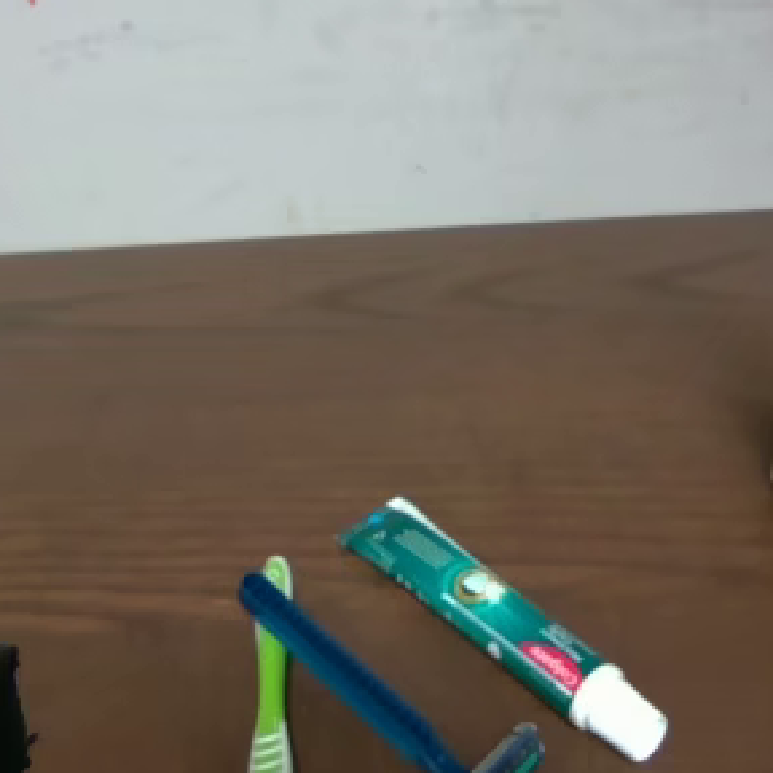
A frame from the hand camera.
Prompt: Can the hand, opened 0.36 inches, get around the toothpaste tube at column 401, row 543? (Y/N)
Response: N

